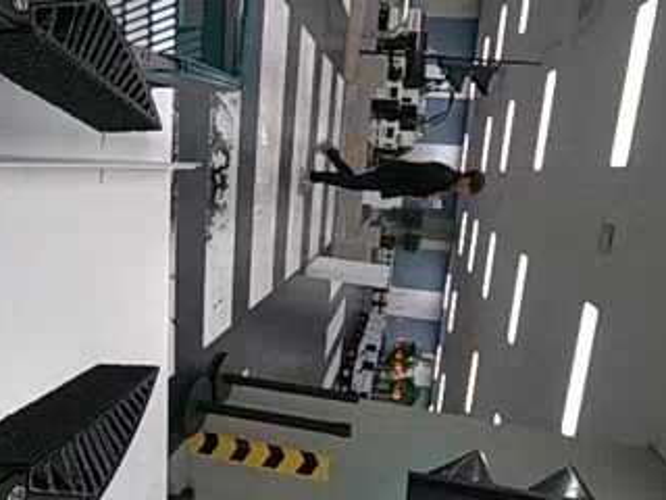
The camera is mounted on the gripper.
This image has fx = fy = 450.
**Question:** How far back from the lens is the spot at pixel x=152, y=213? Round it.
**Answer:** Around 23 inches

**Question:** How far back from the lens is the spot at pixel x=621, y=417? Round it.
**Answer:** Around 126 inches

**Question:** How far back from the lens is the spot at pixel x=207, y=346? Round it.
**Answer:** Around 103 inches

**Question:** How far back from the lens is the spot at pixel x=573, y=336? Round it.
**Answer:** Around 166 inches

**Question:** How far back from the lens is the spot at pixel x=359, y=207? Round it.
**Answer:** Around 317 inches

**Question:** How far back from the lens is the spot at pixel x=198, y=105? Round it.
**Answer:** Around 86 inches

